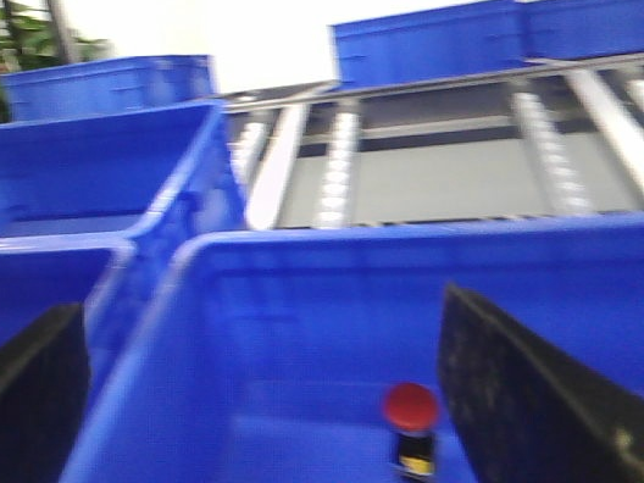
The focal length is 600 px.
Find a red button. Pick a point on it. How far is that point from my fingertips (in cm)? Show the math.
Where the fingertips would meet: pixel (265, 341), depth ≈ 11.7 cm
Red button: pixel (409, 406), depth ≈ 42.7 cm
Forward = object depth − fingertip depth = 42.7 − 11.7 = 31.0 cm
Right of the fingertips ≈ 10.9 cm
Down from the fingertips ≈ 13.1 cm
Straight-line distance = √(forward² + right² + down²) = √(31.0² + 10.9² + 13.1²) = 35.4 cm
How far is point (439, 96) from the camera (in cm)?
108.6
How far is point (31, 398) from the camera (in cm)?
9.1
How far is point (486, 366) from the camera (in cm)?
9.6
